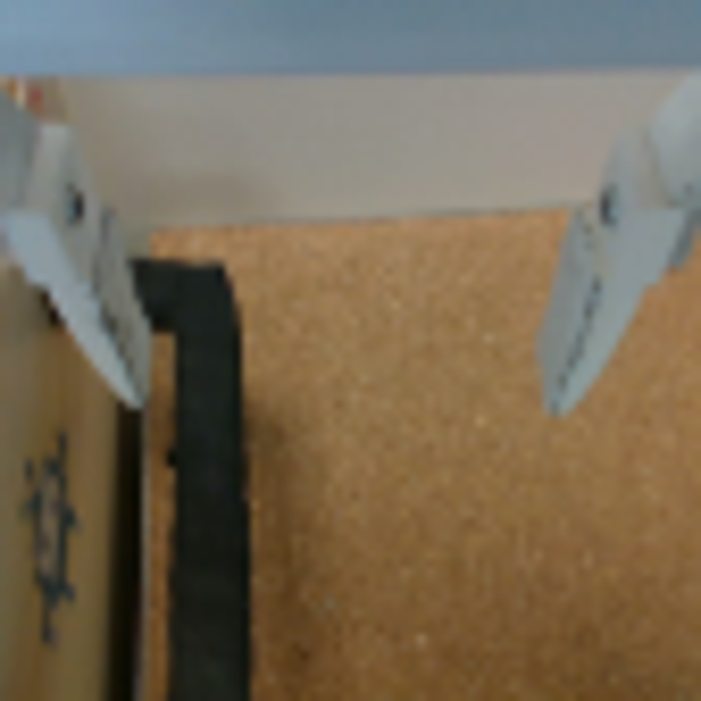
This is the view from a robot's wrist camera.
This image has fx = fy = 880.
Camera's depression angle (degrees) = 56
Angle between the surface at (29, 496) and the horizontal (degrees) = 88
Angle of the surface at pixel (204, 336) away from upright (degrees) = 88
